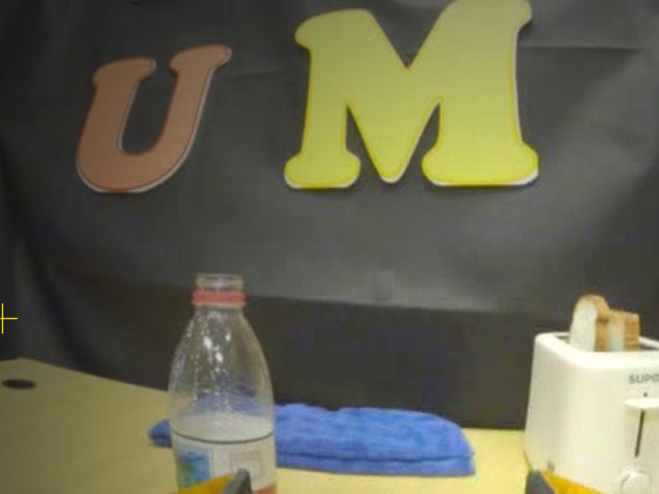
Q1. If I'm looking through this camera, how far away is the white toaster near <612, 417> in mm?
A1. 384

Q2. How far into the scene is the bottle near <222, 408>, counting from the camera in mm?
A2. 289

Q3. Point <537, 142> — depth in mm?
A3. 639

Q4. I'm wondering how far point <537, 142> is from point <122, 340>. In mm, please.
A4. 779

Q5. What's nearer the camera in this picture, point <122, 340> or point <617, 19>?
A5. point <617, 19>

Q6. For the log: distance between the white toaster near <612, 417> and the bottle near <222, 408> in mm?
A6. 310

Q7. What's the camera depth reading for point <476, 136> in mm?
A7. 676

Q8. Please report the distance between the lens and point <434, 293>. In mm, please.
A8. 686

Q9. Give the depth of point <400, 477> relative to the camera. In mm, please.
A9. 518

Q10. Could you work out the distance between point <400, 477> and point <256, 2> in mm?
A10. 885

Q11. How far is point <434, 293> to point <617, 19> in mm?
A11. 491

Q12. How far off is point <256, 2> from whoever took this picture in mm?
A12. 893

